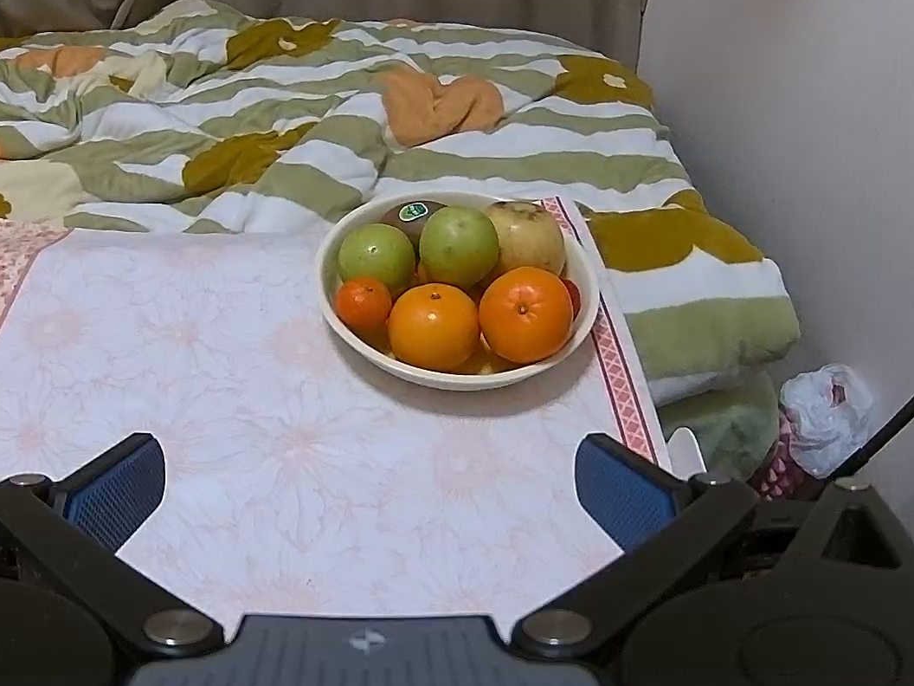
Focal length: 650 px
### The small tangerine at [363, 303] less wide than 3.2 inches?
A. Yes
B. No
A.

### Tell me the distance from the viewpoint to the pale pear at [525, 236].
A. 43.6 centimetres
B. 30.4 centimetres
A.

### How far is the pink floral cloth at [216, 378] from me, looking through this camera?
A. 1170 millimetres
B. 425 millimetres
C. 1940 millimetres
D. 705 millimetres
B.

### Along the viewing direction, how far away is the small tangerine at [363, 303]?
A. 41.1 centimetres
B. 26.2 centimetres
A.

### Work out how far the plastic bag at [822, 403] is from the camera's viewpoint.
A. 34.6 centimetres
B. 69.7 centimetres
B.

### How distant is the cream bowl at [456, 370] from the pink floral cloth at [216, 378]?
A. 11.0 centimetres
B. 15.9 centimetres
B.

